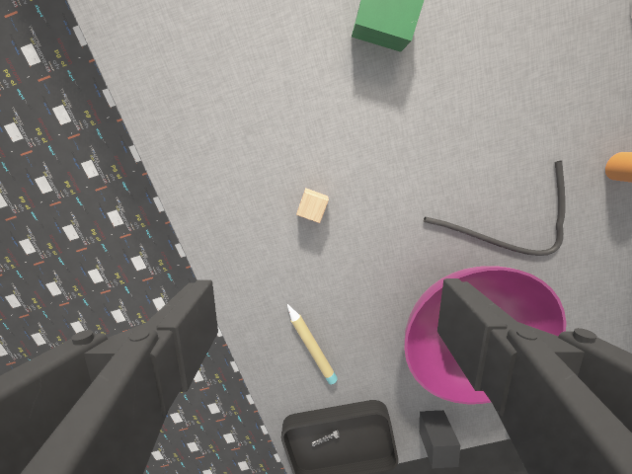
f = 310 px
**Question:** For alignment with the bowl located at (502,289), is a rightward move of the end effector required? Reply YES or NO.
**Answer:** YES

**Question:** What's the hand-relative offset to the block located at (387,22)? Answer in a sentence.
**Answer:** That's 5.9 centimetres to the right, 16.5 centimetres up and 21.0 centimetres forward.

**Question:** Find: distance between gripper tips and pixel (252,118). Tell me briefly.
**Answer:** 27.2 centimetres, roughly.

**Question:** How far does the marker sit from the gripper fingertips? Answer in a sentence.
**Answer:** It's 30.2 centimetres.

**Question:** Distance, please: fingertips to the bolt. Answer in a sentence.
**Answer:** I estimate 42.9 centimetres.

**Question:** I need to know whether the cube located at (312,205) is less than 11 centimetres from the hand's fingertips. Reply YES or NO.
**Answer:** NO

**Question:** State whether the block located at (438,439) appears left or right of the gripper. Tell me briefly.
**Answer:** right

